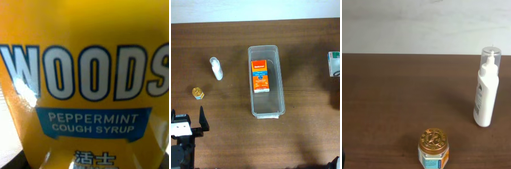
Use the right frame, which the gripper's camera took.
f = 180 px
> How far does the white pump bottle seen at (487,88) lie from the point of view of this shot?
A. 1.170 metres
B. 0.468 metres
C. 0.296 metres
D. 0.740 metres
C.
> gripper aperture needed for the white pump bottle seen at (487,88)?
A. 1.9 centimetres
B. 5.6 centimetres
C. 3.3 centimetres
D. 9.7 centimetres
C.
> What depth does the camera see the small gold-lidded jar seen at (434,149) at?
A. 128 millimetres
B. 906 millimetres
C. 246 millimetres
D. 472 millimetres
C.
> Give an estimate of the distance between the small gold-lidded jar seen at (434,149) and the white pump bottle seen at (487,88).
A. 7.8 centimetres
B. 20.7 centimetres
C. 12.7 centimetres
C.
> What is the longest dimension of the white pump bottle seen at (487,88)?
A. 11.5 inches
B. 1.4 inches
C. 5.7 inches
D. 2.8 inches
C.
